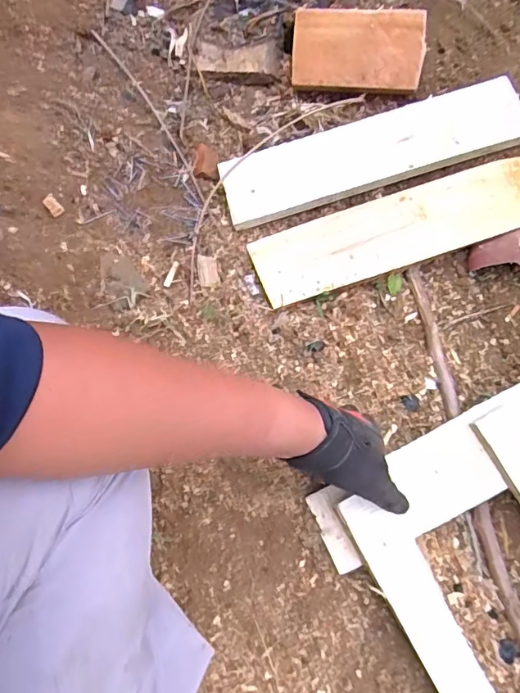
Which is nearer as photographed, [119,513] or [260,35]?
[119,513]

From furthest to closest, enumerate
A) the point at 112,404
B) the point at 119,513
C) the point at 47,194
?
the point at 47,194
the point at 119,513
the point at 112,404

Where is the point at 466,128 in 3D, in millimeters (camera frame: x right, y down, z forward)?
(260, -275, 633)

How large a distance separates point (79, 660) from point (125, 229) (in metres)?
0.442

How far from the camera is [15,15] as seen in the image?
0.644 m

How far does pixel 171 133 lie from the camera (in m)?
0.665

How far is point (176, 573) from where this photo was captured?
1.629 ft

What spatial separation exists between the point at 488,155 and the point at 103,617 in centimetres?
65.3

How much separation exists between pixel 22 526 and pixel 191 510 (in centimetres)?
21.8

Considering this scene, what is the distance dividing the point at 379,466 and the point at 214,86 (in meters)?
0.562

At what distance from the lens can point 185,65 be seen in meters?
0.699

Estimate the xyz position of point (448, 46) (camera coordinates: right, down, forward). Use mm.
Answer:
(257, -410, 686)

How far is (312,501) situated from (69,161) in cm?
49.2

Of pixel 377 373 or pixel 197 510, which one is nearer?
pixel 197 510

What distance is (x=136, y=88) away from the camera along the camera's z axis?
67.4cm

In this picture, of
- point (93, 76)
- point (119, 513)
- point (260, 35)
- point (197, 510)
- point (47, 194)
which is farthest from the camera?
point (260, 35)

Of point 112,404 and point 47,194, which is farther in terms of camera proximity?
point 47,194

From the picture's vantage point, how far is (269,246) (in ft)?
1.998

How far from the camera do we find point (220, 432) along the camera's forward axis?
35.5 centimetres

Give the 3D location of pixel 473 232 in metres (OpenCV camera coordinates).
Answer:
(0.252, -0.135, 0.594)

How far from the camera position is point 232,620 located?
49.7cm

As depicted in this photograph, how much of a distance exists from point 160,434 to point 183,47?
60.3cm

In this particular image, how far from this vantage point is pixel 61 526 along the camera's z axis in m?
0.339
